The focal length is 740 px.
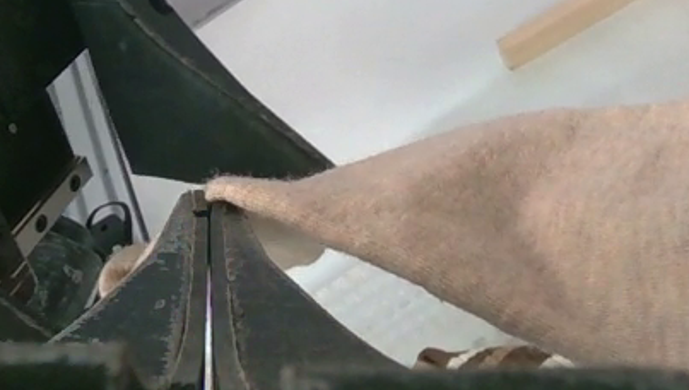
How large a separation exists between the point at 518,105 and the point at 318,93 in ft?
0.495

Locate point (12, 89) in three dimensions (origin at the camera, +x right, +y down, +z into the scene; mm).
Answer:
(-95, -30, 198)

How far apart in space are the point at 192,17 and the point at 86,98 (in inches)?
5.70

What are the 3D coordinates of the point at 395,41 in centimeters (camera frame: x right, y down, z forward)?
(3.8, -11.9, 57.9)

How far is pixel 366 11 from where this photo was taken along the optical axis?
602 mm

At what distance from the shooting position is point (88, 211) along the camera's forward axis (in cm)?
58.5

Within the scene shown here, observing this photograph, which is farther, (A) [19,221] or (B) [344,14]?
(B) [344,14]

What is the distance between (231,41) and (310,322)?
57.9cm

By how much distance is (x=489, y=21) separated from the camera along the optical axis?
55.6 cm

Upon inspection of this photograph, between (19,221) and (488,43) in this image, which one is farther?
(488,43)

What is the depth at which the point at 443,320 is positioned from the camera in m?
0.443

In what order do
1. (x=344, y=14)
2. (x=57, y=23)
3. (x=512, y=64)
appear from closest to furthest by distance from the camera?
(x=57, y=23) < (x=512, y=64) < (x=344, y=14)

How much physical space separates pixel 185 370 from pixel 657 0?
0.518 m

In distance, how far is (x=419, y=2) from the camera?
1.926ft

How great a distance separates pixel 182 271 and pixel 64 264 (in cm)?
36.2

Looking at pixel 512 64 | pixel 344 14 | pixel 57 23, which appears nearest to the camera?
pixel 57 23

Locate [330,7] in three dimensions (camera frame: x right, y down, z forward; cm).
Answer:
(-1.2, -15.8, 61.7)

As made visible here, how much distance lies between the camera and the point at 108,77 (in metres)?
0.228

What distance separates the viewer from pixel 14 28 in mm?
194

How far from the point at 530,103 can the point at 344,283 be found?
18.3cm

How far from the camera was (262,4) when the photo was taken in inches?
25.50

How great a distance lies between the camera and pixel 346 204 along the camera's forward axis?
14.4 centimetres
